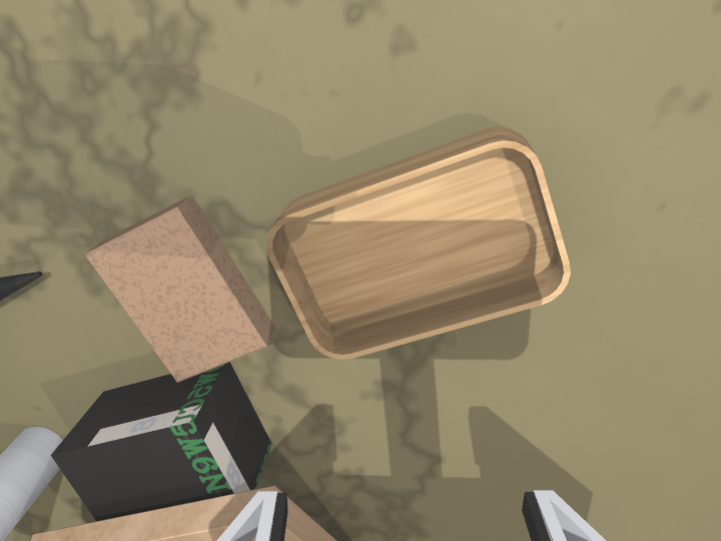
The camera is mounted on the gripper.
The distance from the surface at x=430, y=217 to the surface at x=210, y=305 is 9.0 cm.
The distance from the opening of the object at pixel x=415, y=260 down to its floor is 1.9 cm.
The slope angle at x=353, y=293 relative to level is 0 degrees.
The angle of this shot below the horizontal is 64 degrees.
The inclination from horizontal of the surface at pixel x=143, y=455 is 0 degrees.
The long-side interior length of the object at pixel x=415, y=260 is 9.3 cm.
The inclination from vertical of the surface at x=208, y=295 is 90 degrees.
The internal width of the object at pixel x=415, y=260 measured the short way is 5.6 cm.
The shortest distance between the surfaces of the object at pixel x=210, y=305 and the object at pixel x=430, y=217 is 2.0 cm.
